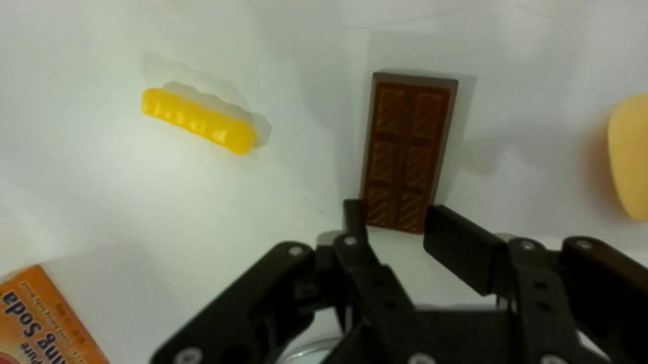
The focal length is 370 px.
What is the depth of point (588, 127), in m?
0.146
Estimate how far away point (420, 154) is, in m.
0.148
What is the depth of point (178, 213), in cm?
20.5
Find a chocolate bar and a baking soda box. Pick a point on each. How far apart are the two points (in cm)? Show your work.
Chocolate bar: pixel (407, 147), depth ≈ 14.8 cm
Baking soda box: pixel (46, 324), depth ≈ 23.2 cm
Gap in the image plane ≈ 23.2 cm
Depth gap = 23.2 - 14.8 = 8.4 cm
Distance = √(gap in the image plane² + depth gap²) = √(23.2² + 8.4²) = 24.7 cm
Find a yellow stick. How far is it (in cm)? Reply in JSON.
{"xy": [198, 120], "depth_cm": 16.9}
